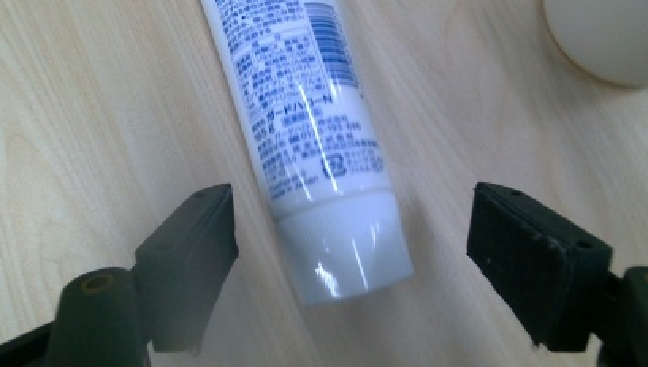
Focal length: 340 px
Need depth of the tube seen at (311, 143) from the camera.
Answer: Approx. 9.9 centimeters
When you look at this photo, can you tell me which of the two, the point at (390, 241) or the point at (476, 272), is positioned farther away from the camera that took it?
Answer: The point at (476, 272)
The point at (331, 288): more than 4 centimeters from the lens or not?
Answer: Yes
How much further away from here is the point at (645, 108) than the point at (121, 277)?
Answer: Approx. 7.7 centimeters
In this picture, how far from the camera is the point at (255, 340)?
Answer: Approx. 12.6 centimeters
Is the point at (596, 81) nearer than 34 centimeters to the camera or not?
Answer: Yes
